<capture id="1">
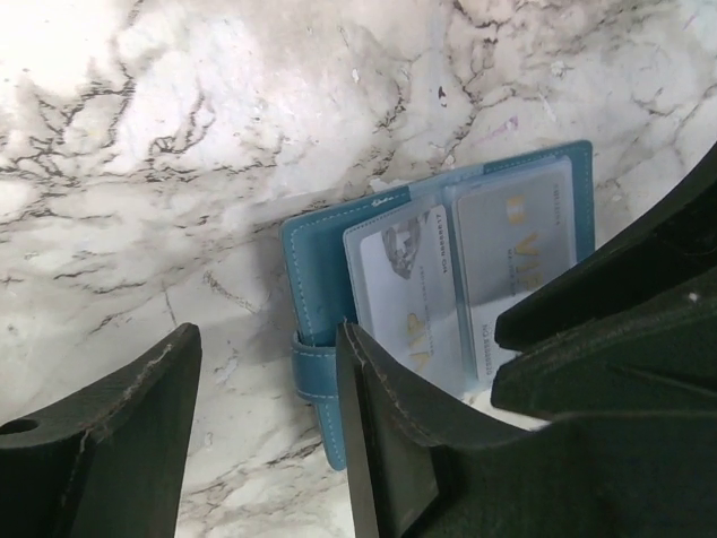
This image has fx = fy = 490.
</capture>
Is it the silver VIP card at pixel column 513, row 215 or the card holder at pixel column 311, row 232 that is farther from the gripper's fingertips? the silver VIP card
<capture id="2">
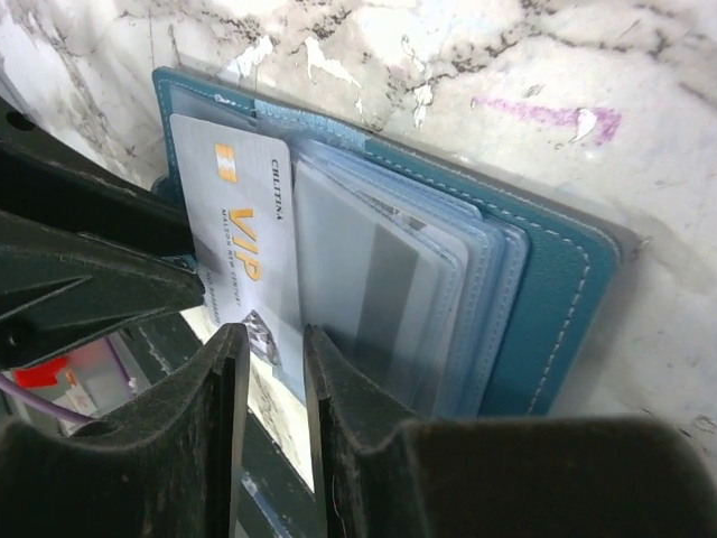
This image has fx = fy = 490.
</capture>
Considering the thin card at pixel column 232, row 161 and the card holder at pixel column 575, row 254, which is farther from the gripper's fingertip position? the card holder
